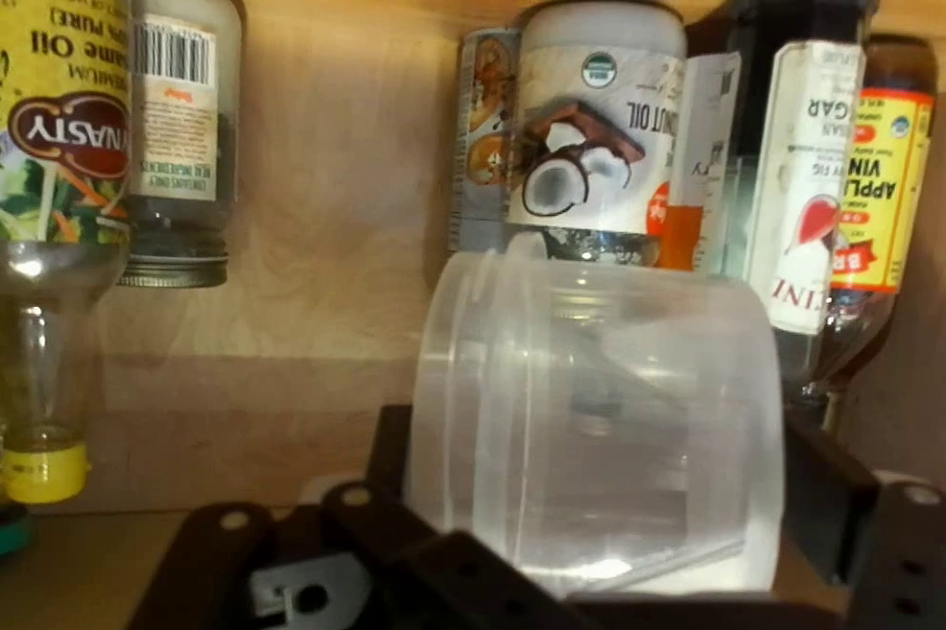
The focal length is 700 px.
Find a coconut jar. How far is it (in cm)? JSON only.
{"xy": [603, 49], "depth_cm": 29.7}
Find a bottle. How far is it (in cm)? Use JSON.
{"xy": [185, 30], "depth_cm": 30.5}
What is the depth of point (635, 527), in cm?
14.3
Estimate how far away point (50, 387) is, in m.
0.27
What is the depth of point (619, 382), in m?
0.15
